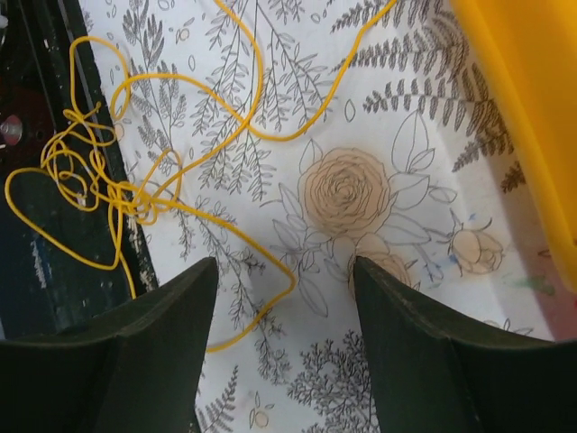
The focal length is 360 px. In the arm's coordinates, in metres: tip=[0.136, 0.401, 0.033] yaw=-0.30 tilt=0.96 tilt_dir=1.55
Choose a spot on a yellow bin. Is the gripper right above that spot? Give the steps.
Yellow bin: pixel (524, 40)
Spot straight below the gripper: (298, 262)
Error right in the image ≈ 0.082 m
Error up in the image ≈ 0.068 m
Image right, in the arm's axes = (cos(yaw), sin(yaw)) = (cos(-0.30), sin(-0.30)) = (0.955, -0.296)
Image up, in the arm's axes = (-sin(yaw), cos(yaw)) = (0.296, 0.955)
Move = error right × image right + error up × image up = 0.082 × (0.955, -0.296) + 0.068 × (0.296, 0.955) = (0.098, 0.041) m
Goal = tip + move = (0.136, 0.401) + (0.098, 0.041) = (0.234, 0.442) m
Distance to move = √(0.098² + 0.041²) = 0.106 m
Lined up (within 0.02 m)? 0.106 ≥ 0.02, so no
